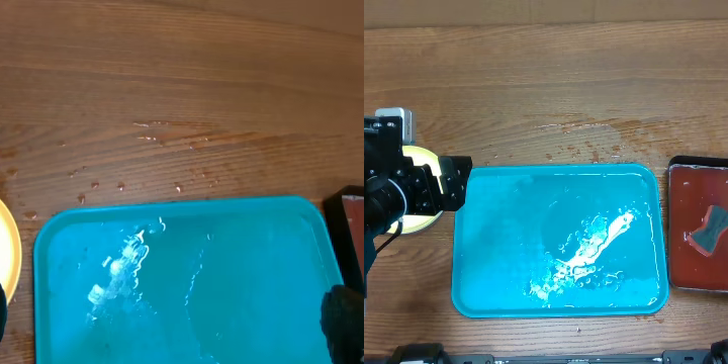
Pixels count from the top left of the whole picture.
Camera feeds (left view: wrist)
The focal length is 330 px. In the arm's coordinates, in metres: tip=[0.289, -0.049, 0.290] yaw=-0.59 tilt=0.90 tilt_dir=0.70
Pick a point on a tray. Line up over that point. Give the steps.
Tray: at (184, 273)
Where the gripper would land: (72, 312)
Error right in the image ≈ 0.132 m
Error up in the image ≈ 0.049 m
Image right, in the arm's axes = (cos(yaw), sin(yaw)) = (cos(-0.59), sin(-0.59)) = (0.831, -0.556)
Image up, in the arm's axes = (-sin(yaw), cos(yaw)) = (0.556, 0.831)
Move = error right * image right + error up * image up = 0.132 * (0.831, -0.556) + 0.049 * (0.556, 0.831) = (0.137, -0.033) m
New position = tip + move = (0.289, -0.049) + (0.137, -0.033) = (0.426, -0.082) m
Distance to move = sqrt(0.137^2 + (-0.033)^2) = 0.141 m
Already lined up (within 0.02 m)? 0.141 >= 0.02, so no
